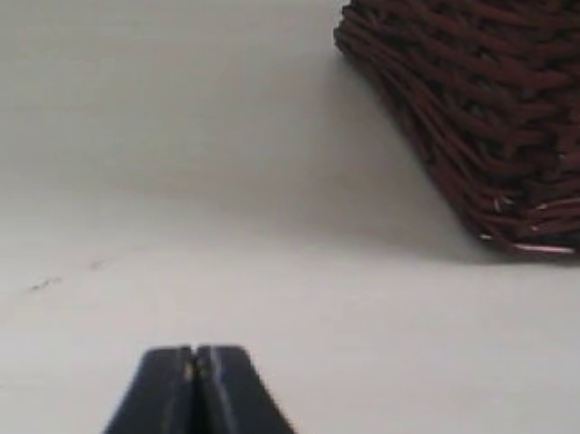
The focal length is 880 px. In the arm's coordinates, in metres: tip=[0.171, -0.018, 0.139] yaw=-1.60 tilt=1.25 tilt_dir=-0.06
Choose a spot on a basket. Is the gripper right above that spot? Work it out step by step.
Basket: at (566, 0)
Where the gripper would land: below the picture
Gap right in the picture: about 0.154 m
Gap up in the picture: about 0.245 m
Picture right, in the arm's axes = (cos(yaw), sin(yaw)) = (cos(-1.60), sin(-1.60)) = (-0.029, -1.000)
Picture up, in the arm's axes = (-sin(yaw), cos(yaw)) = (1.000, -0.029)
Move = gap right * picture right + gap up * picture up = 0.154 * (-0.029, -1.000) + 0.245 * (1.000, -0.029) = (0.241, -0.161) m
New position = tip + move = (0.171, -0.018) + (0.241, -0.161) = (0.412, -0.179) m
Distance to move = sqrt(0.241^2 + (-0.161)^2) = 0.290 m
Lined up (within 0.02 m)? 0.290 >= 0.02, so no
